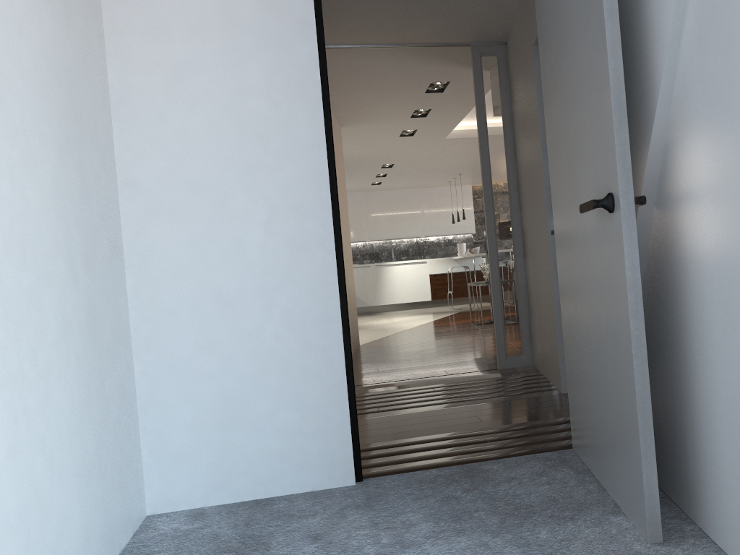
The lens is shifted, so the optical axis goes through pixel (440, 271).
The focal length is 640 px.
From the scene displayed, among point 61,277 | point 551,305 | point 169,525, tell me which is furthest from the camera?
point 551,305

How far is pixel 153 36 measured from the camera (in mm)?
2359

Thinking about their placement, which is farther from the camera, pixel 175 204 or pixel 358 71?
pixel 358 71

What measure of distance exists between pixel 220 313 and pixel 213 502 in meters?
0.71

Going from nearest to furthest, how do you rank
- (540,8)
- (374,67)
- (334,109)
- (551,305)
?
(540,8) → (551,305) → (374,67) → (334,109)

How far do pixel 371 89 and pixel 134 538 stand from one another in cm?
453

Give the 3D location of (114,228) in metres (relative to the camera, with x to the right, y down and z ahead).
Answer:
(-1.15, -0.15, 2.25)

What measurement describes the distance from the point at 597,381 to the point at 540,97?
2.16 m

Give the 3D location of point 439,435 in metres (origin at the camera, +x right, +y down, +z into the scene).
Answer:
(-0.01, 0.80, 3.11)

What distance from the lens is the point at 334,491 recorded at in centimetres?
243

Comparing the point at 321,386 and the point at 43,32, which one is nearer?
the point at 43,32

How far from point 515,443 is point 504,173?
256 centimetres

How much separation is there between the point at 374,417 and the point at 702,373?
2.24m

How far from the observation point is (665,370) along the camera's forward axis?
2029 millimetres

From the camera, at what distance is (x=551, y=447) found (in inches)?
108

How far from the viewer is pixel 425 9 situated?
13.6ft

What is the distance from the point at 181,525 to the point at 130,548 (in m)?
0.20

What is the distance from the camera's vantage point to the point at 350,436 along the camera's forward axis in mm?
2482

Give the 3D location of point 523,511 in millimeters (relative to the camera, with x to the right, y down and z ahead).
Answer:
(273, 786, 2082)

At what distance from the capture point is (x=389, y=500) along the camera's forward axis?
2.28 meters

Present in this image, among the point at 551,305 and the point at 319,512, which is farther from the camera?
the point at 551,305

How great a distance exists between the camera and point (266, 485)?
95.2 inches

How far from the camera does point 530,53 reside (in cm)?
390
